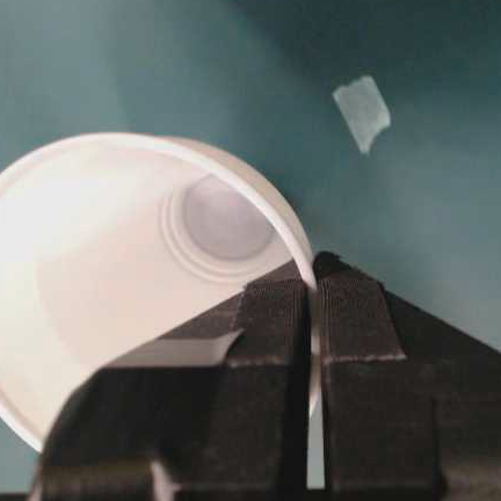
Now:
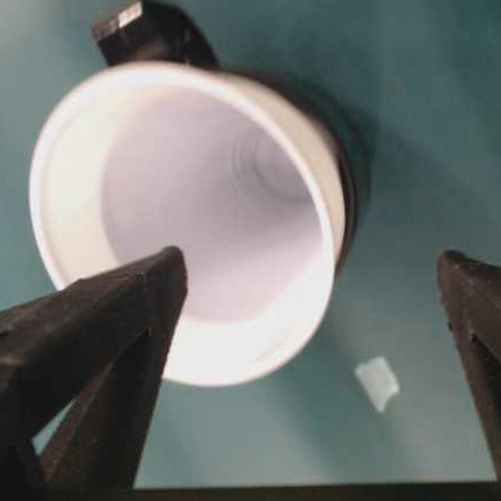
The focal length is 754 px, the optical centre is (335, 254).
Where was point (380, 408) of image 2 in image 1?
[363, 147]
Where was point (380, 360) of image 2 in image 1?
[367, 80]
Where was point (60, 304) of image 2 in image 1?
on the gripper
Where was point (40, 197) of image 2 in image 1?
out of view
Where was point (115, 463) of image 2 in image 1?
on the gripper
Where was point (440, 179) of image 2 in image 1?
out of view
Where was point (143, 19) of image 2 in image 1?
out of view
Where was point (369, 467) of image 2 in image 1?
[347, 229]
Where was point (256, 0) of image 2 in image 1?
out of view
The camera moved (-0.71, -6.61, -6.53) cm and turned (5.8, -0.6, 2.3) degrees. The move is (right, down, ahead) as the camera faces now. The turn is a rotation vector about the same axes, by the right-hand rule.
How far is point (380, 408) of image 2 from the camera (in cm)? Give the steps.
In image 1: (363, 147)
Lens distortion: small
With the camera's turn undone = (363, 147) rotated by (-5.8, 0.6, -2.3) degrees = (368, 223)
Disparity in y = 223 - 408 = -185 px
Pixels from centre = 223 - 254 = -31 px
Depth = (focal length · move down - pixels from centre · move ahead) / disparity = (754 · (-6.61) - (-31) · (-6.53)) / (-185) = (-4983.94 - 202.43) / (-185) = -5186.37 / (-185) = 28.0 cm
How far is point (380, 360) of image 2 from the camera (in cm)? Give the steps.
In image 1: (367, 80)
Lens distortion: small
With the camera's turn undone = (367, 80) rotated by (-5.8, 0.6, -2.3) degrees = (369, 157)
Disparity in y = 157 - 360 = -203 px
Pixels from centre = 157 - 254 = -97 px
Depth = (focal length · move down - pixels from centre · move ahead) / disparity = (754 · (-6.61) - (-97) · (-6.53)) / (-203) = (-4983.94 - 633.41) / (-203) = -5617.35 / (-203) = 27.7 cm
